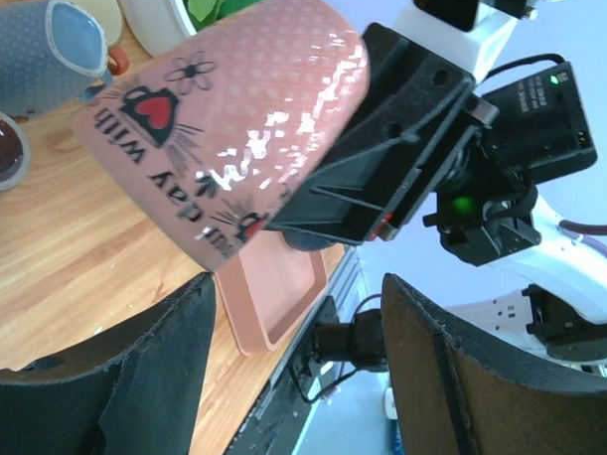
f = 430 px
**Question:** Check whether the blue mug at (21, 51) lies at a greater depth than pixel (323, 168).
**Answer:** yep

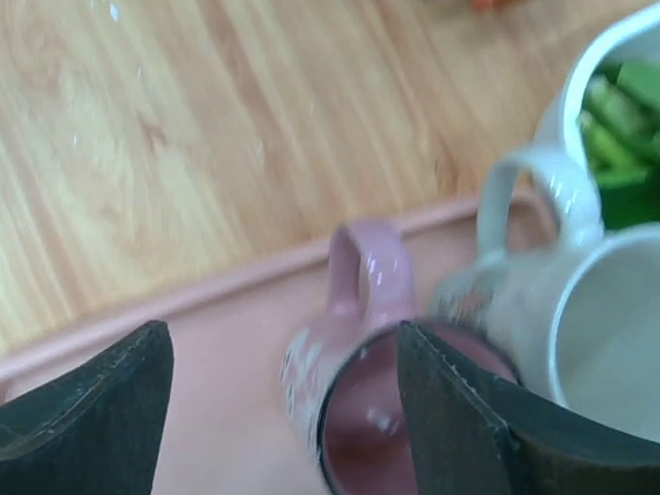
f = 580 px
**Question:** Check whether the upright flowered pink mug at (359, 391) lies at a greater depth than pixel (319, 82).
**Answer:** nope

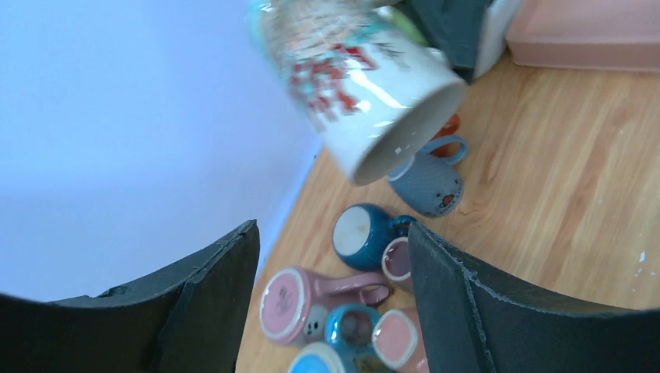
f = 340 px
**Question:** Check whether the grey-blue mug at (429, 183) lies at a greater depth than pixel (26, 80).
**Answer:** nope

